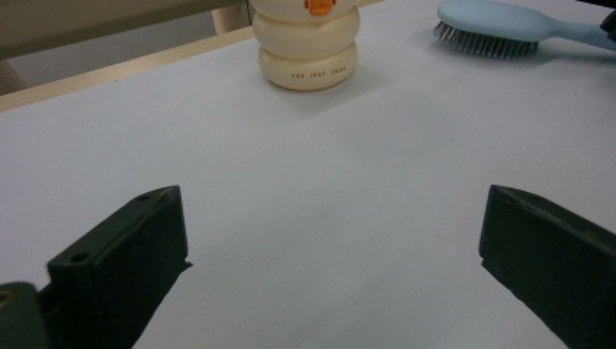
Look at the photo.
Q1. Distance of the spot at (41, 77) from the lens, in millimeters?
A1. approx. 1803 millimeters

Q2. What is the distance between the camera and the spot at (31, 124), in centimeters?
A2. approx. 29.6 centimeters

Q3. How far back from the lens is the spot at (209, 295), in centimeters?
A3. approx. 17.0 centimeters

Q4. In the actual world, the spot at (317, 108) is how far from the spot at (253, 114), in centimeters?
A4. approx. 5.9 centimeters

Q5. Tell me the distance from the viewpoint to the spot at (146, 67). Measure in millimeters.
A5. approx. 408 millimeters

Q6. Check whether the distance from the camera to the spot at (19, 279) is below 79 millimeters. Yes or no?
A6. no

